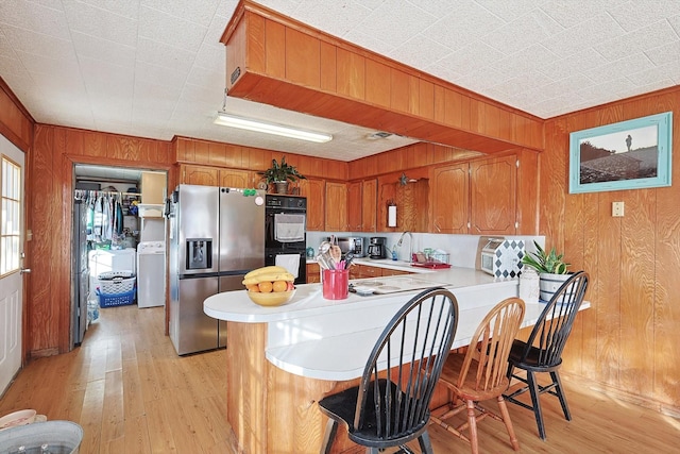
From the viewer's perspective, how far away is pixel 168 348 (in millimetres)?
3809

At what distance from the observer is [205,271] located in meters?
3.70

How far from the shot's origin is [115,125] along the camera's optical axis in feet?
11.7

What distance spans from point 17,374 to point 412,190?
445cm

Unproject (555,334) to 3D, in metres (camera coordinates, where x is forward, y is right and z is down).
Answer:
(2.16, 1.33, 0.66)

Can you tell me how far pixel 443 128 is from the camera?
238cm

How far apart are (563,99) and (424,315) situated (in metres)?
1.98

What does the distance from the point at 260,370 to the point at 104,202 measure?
5874 mm

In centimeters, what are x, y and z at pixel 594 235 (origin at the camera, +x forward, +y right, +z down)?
(286, 209, 7)

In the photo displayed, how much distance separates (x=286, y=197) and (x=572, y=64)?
309 centimetres

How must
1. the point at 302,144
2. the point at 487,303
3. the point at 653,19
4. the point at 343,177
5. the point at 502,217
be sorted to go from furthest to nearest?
the point at 343,177 → the point at 302,144 → the point at 502,217 → the point at 487,303 → the point at 653,19

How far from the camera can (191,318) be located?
11.9 feet

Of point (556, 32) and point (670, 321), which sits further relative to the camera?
point (670, 321)

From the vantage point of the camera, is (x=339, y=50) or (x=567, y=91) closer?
(x=339, y=50)

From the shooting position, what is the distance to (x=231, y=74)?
5.60ft

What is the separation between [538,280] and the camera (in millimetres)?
2793

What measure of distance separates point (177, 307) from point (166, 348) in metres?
0.57

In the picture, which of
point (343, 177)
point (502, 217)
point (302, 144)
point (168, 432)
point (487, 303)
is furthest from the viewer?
point (343, 177)

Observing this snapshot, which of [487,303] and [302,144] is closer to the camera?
[487,303]

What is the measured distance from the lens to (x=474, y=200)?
3.49 metres

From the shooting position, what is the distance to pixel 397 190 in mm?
4777

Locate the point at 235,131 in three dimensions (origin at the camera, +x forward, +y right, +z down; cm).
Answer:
(370, -111, -101)

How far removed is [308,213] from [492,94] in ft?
9.70
